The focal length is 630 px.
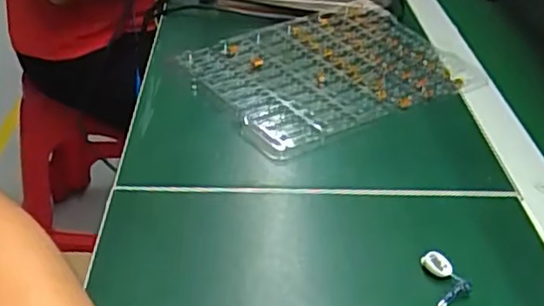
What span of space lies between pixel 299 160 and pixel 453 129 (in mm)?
137

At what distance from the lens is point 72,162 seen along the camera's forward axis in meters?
1.627

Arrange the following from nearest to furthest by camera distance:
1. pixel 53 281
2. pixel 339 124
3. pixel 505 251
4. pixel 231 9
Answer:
pixel 53 281
pixel 505 251
pixel 339 124
pixel 231 9

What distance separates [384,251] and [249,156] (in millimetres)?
137

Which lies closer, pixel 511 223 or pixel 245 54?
pixel 511 223

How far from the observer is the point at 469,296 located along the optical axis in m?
0.374

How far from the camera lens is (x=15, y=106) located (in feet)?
4.128

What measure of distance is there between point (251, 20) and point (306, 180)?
11.47 inches

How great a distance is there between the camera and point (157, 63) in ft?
2.020

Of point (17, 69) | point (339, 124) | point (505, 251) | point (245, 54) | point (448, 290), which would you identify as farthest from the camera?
point (17, 69)

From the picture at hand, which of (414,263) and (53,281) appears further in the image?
(414,263)

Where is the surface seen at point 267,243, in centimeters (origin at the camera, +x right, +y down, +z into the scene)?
(-0.3, 5.9, 40.9)

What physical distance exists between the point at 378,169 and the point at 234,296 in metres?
0.165

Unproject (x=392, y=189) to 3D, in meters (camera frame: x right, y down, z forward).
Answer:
(0.090, 0.027, 0.466)

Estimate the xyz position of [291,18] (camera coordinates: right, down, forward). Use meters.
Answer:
(0.021, -0.146, 0.692)

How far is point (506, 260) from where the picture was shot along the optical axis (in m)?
0.406

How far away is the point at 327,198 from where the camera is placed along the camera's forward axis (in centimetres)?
45.3

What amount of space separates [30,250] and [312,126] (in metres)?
0.266

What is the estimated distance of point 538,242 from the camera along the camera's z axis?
0.423 meters

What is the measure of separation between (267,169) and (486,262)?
0.171 metres

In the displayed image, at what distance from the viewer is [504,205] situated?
457 millimetres

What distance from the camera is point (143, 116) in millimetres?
533

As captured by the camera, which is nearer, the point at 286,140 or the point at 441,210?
the point at 441,210
